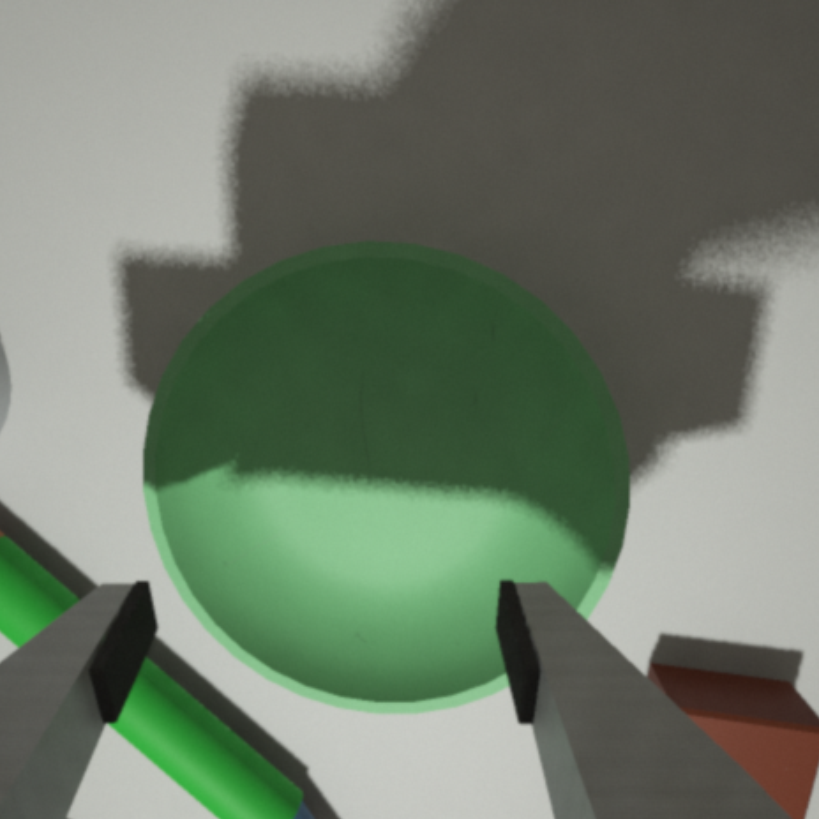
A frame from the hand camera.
How far apart are the jaw tips and the marker at (x=152, y=699)? Answer in cm. Reply in plain English.
From the fingertips, the distance to the marker at (x=152, y=699) comes to 7.9 centimetres.
What planar nudge makes the fingers point straight at the bowl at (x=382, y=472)? Answer in cm. Reply in plain English.
To point right at the bowl, I need to shift 1.1 centimetres to the right and 0.3 centimetres up.
How far does the point at (x=698, y=615) sit from the gripper fingertips? Answer in cm. Reply in plain English.
Straight-line range from the fingertips to the point at (x=698, y=615): 9.7 centimetres.
